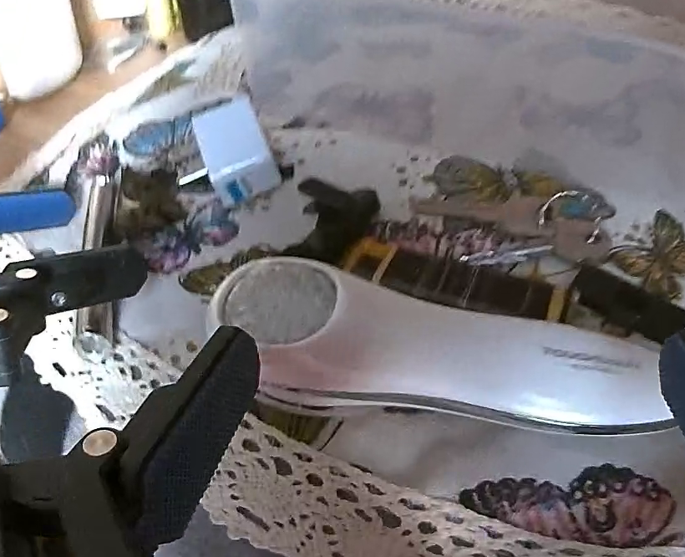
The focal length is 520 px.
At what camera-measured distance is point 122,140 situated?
271 millimetres

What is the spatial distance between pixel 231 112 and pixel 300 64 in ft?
0.161

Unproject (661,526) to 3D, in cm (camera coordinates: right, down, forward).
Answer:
(7.7, 6.9, 10.5)

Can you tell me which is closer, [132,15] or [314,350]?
[314,350]

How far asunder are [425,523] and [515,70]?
16.1 centimetres

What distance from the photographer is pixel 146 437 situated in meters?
0.080

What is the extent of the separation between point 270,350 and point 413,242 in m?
0.084

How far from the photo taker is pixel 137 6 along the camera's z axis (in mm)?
438

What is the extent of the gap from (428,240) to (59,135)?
0.263 m

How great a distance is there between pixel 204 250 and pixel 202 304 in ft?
0.098

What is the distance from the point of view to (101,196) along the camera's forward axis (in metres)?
0.226

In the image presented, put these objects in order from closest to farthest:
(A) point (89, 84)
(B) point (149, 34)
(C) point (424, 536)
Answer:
(C) point (424, 536)
(A) point (89, 84)
(B) point (149, 34)

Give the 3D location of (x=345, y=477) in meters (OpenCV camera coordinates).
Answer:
(-0.001, 0.054, 0.135)

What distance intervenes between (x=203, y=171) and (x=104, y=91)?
19.8 cm

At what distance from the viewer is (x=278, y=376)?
0.436ft

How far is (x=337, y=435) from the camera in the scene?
14.5 cm

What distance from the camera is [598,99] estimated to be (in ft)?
0.552

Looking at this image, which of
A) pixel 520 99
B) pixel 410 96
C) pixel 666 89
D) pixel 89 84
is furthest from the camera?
pixel 89 84

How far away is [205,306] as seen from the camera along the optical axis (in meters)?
0.185

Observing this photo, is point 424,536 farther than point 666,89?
No

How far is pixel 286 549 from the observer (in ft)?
0.401

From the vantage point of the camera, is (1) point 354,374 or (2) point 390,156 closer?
(1) point 354,374

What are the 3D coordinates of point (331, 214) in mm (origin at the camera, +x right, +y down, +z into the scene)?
(-5, -25, 201)
